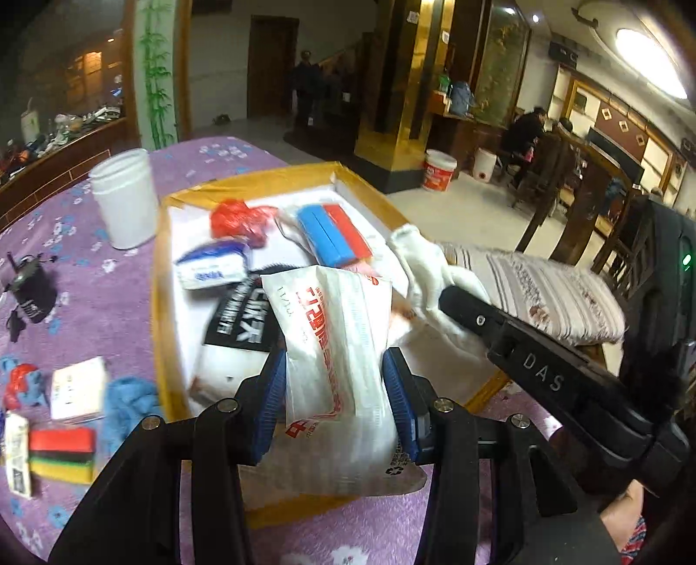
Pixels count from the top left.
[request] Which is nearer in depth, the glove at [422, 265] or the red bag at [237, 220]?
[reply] glove
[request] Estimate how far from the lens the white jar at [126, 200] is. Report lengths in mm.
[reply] 225
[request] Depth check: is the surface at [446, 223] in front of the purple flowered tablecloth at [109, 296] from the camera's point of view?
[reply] no
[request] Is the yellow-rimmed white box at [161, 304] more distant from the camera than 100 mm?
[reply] yes
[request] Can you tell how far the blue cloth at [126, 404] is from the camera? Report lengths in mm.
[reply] 114
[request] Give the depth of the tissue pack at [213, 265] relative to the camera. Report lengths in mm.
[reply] 180
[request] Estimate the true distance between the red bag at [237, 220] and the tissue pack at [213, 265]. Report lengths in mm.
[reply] 82
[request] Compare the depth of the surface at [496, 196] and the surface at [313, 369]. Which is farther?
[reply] surface at [496, 196]
